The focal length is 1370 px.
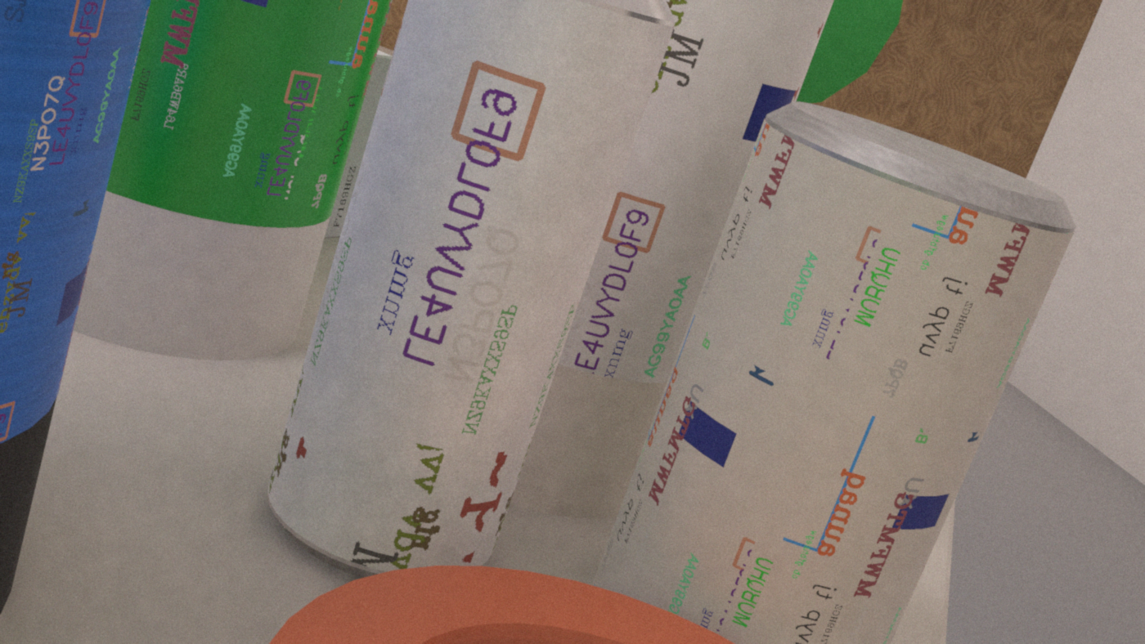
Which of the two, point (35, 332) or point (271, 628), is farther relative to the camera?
point (271, 628)

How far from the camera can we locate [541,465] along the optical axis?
349 mm

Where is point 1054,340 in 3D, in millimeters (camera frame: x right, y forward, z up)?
(1433, 4068, -55)

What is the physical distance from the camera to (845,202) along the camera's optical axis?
256mm

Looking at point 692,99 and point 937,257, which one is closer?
point 937,257

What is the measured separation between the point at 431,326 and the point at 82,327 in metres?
0.138

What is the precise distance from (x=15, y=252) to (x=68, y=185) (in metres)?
0.013

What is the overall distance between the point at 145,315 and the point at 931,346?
210 mm

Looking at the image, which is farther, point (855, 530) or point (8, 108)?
point (855, 530)

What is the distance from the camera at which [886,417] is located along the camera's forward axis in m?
0.262

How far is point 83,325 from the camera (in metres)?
0.365

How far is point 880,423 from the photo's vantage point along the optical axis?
262 millimetres

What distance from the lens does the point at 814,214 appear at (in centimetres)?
26.0

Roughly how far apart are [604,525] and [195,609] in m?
0.126

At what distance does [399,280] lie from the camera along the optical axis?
27.2 centimetres

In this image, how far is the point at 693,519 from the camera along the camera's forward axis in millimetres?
278

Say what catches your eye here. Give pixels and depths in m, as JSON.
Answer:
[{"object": "can", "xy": [832, 382], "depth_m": 0.261}]

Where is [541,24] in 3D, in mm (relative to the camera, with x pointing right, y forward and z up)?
(-6, 255, 56)
